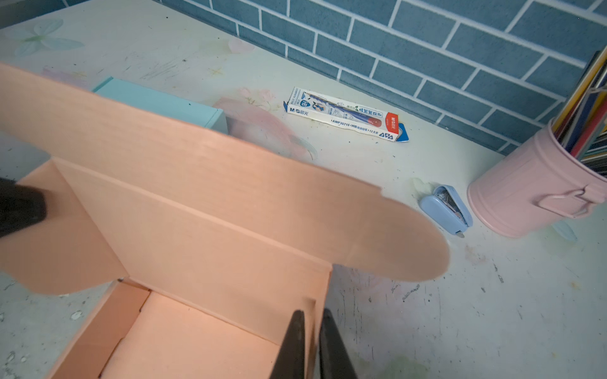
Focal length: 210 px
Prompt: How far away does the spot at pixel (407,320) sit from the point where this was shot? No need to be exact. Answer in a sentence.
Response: The camera is separated from the spot at pixel (407,320) by 22 cm.

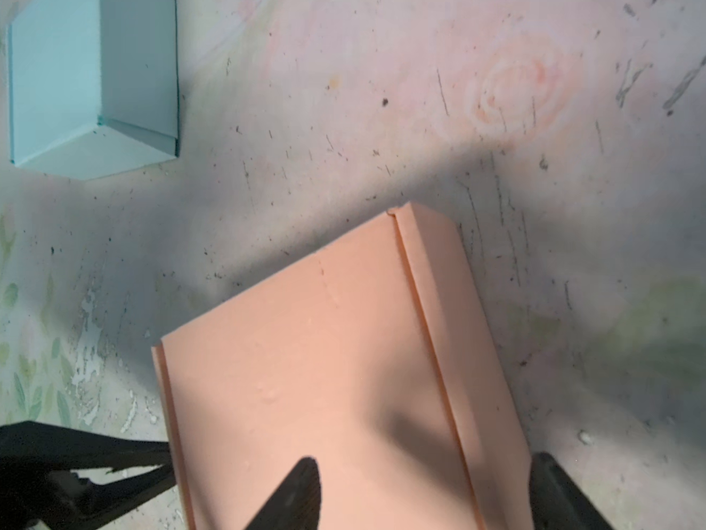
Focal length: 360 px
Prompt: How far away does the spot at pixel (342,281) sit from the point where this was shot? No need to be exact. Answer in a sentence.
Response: The camera is separated from the spot at pixel (342,281) by 12 cm.

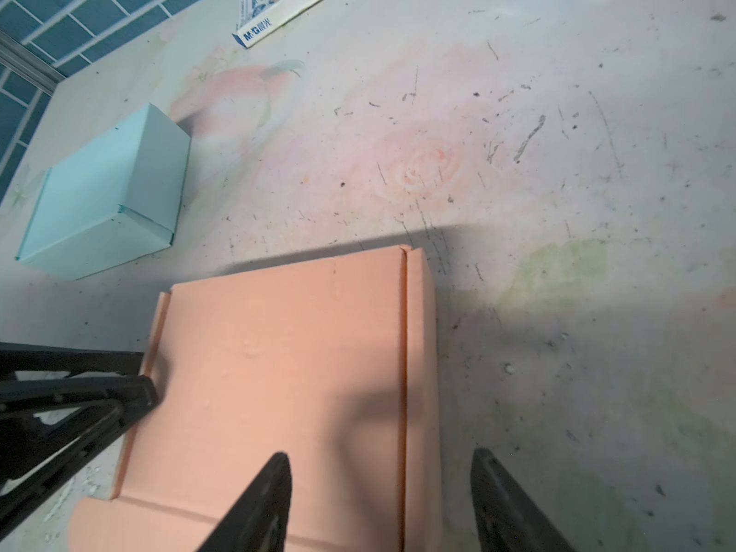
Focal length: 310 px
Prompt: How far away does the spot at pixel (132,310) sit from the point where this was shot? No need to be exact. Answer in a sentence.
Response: The camera is separated from the spot at pixel (132,310) by 26 cm.

